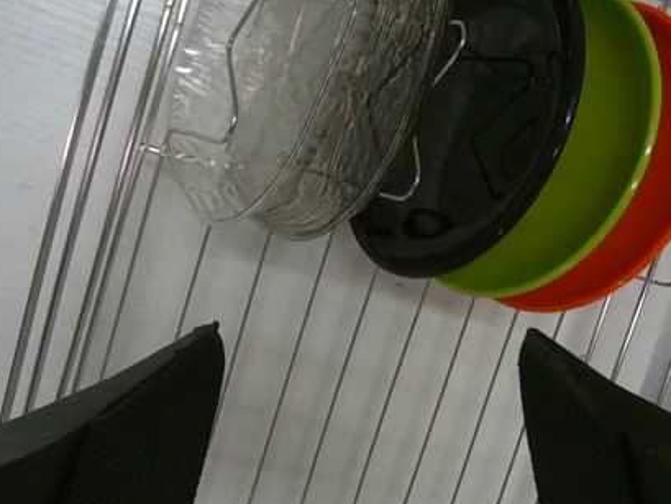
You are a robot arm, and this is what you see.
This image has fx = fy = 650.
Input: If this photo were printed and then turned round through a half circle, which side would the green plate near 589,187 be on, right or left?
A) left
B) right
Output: A
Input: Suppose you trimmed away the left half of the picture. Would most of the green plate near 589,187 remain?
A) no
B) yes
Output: B
